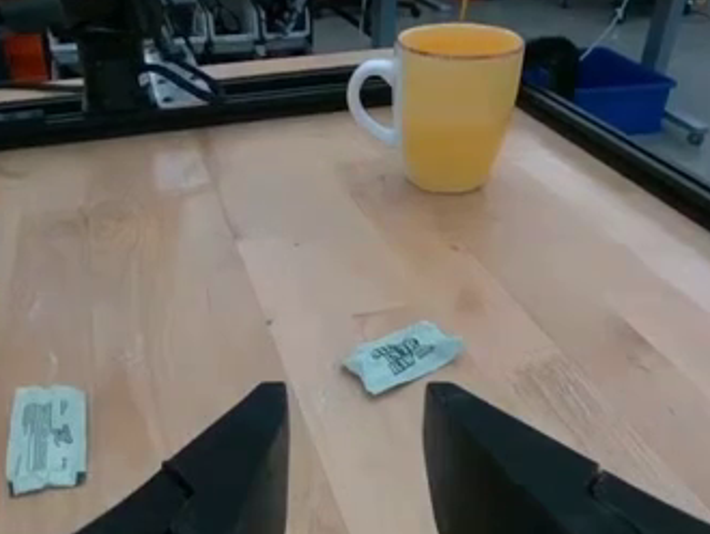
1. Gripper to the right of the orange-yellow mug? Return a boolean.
False
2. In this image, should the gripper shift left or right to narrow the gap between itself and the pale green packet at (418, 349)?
Right.
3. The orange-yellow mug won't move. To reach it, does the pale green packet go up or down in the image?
Up.
